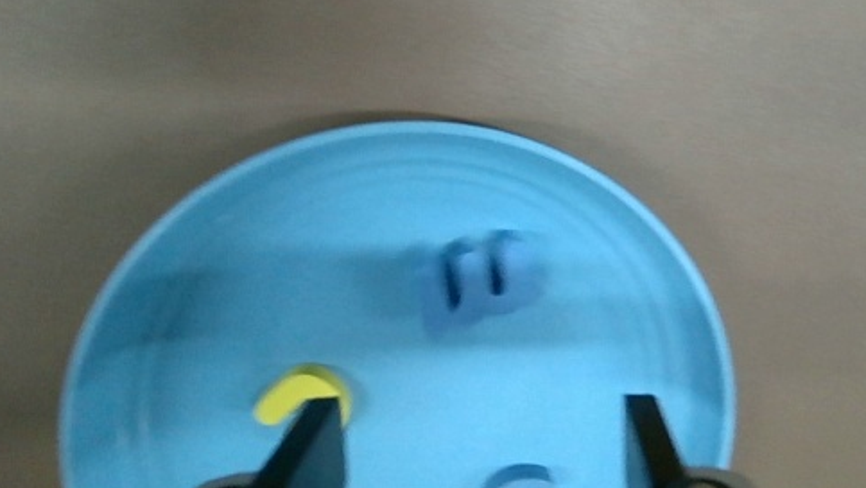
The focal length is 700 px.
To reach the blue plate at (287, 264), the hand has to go left.
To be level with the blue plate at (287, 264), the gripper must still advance 0.048 m.
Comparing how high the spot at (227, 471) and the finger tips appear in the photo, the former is lower.
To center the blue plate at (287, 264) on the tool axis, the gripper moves 0.061 m to the left and 0.025 m up.
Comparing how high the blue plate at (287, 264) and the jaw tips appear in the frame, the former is higher.
